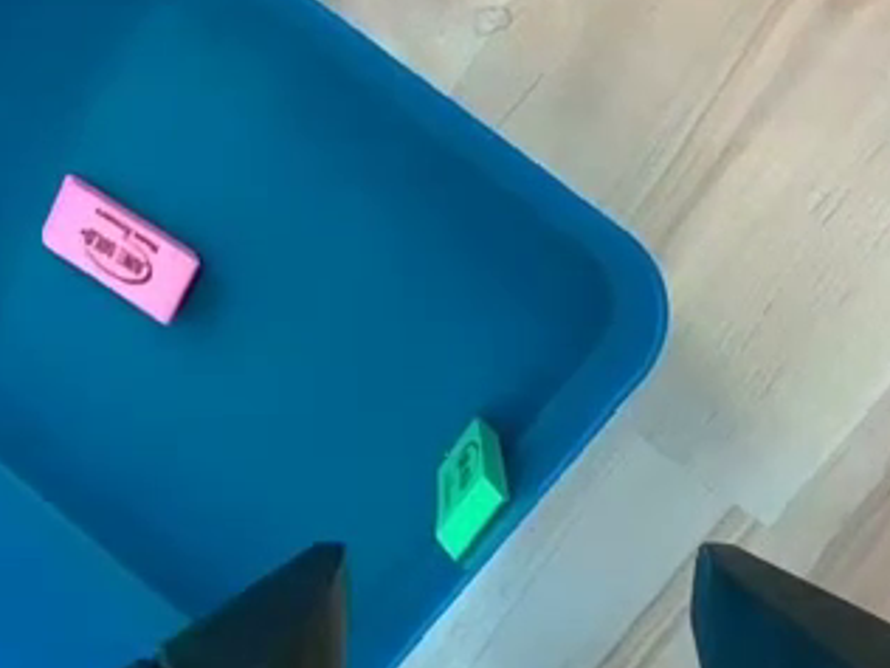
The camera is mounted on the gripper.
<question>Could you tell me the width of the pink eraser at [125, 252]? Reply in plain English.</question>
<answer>Something like 0.022 m.</answer>
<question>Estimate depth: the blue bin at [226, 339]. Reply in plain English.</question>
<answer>Close to 0.266 m.</answer>
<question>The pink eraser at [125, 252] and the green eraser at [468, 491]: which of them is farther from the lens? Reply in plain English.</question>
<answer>The pink eraser is further.</answer>
